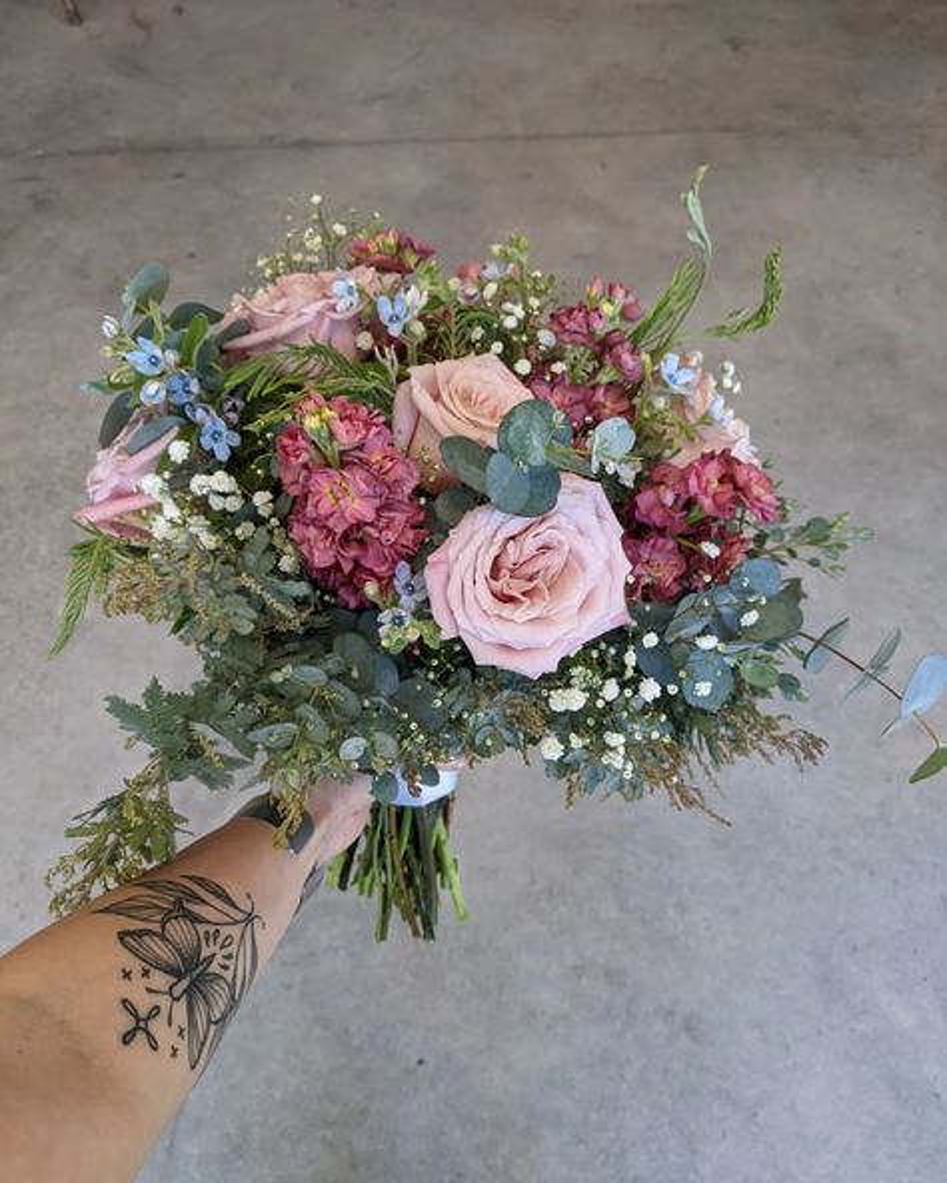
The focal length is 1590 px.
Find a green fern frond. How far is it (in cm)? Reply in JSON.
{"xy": [84, 582], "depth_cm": 77.3}
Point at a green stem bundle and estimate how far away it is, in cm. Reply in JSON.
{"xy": [404, 866], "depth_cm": 107.1}
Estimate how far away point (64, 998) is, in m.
0.741
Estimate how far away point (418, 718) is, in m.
0.775
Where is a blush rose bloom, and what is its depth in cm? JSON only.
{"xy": [532, 580], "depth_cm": 70.1}
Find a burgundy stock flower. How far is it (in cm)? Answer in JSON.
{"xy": [348, 496], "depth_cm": 70.1}
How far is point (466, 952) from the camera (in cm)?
122.6
